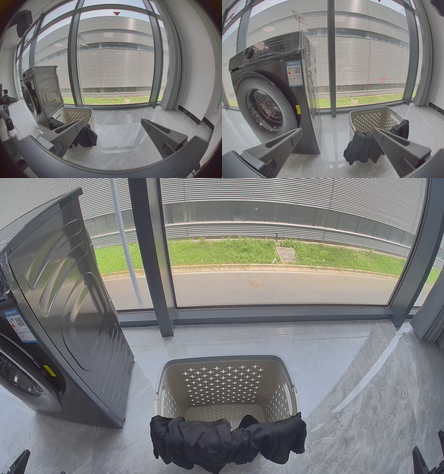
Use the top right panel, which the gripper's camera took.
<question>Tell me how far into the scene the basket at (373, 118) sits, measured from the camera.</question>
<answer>58.0 cm</answer>
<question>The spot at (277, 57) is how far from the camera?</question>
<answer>26.6 cm</answer>
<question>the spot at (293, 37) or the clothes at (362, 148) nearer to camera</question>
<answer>the spot at (293, 37)</answer>
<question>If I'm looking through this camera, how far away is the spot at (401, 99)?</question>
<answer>122.4 cm</answer>
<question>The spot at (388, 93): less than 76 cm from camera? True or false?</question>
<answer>false</answer>
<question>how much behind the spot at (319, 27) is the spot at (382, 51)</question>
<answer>14.2 cm</answer>
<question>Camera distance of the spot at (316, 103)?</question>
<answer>61.2 cm</answer>
